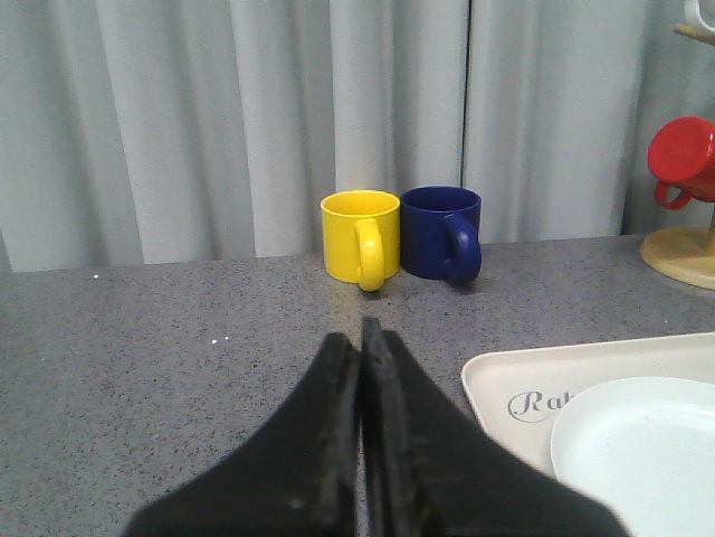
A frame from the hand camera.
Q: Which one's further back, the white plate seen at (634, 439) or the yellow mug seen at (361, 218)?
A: yellow mug
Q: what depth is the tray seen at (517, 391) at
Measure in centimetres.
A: 42.4
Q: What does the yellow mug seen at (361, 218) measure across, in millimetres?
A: 83
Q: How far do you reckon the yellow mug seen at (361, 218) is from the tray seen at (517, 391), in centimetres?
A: 23.4
